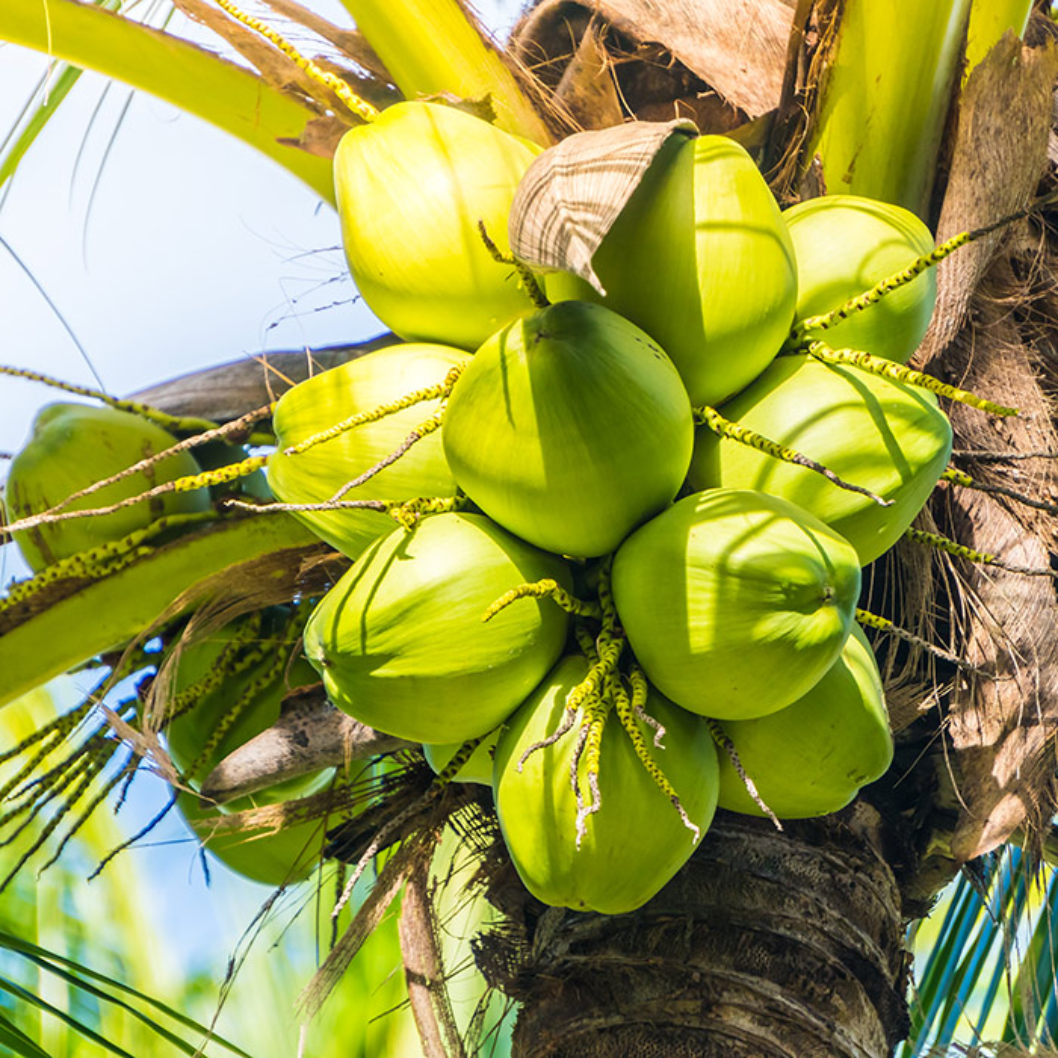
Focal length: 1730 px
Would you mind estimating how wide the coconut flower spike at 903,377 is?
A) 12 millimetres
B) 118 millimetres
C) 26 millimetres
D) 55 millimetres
A
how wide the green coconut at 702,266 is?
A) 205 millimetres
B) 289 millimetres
A
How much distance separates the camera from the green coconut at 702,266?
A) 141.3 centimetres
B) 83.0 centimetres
A
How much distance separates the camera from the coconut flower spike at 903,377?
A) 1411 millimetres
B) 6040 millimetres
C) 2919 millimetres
A
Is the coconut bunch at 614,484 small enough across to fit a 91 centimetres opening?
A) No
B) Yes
B
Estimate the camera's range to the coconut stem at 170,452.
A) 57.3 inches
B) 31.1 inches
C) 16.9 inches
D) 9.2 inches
A
